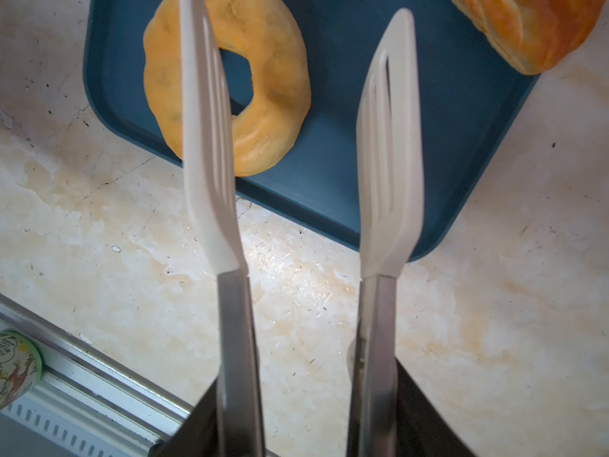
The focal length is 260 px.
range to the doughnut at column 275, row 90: 146 millimeters
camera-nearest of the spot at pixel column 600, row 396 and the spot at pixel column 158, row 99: The spot at pixel column 158, row 99
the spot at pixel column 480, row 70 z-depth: 152 millimeters
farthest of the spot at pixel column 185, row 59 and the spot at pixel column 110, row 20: The spot at pixel column 110, row 20
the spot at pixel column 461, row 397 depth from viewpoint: 215 millimeters
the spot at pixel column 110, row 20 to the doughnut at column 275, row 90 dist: 133 millimeters
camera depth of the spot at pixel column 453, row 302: 196 millimeters
